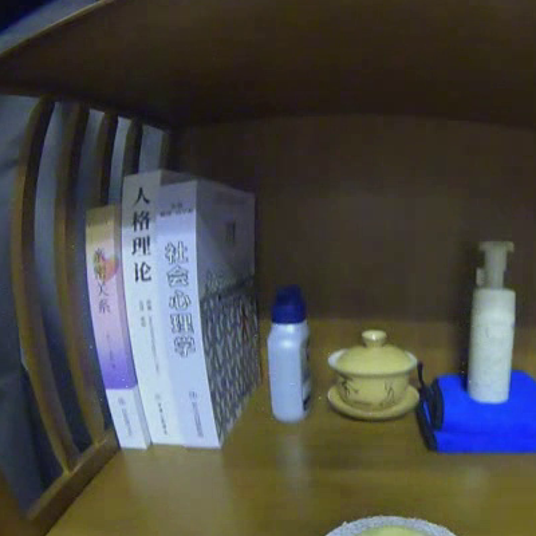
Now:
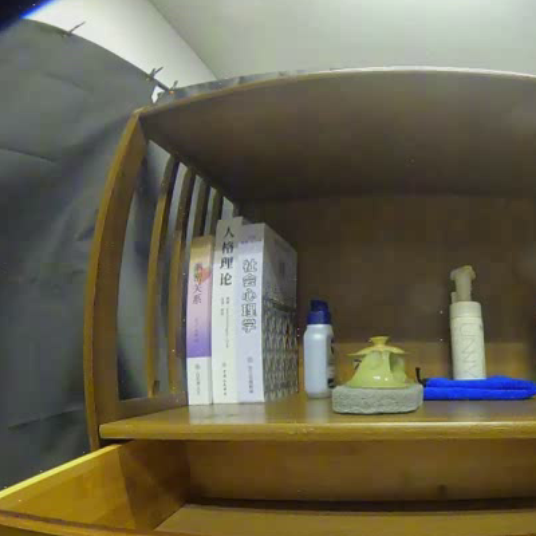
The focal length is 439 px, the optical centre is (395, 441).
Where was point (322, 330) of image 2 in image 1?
[293, 332]
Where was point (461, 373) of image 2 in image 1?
[480, 386]
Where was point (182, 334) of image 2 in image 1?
[93, 355]
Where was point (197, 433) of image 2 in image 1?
out of view
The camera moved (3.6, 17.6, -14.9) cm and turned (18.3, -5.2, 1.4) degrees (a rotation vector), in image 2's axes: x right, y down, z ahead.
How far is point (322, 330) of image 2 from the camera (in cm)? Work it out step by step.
Match in image 1: (293, 332)
Lens distortion: too large to triangulate
Depth by eye ~ 52.6 cm
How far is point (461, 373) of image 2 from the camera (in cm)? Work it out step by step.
Match in image 1: (480, 386)
Lens distortion: too large to triangulate
Depth by eye ~ 56.5 cm
